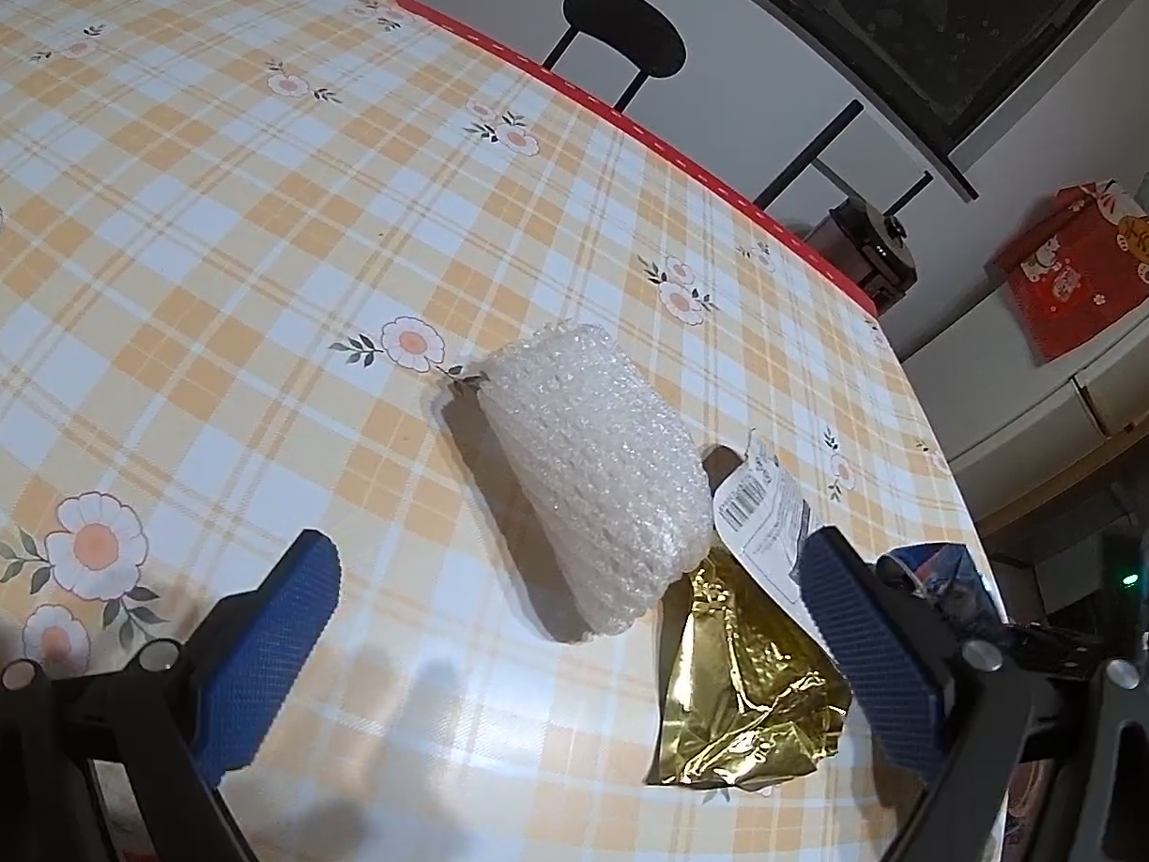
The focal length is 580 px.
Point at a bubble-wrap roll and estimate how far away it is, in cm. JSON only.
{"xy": [605, 462], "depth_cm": 21.4}
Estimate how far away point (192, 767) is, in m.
0.043
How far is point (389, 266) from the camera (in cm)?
27.8
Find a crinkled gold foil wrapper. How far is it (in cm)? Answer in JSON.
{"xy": [757, 700], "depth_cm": 21.6}
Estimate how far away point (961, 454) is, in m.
1.428
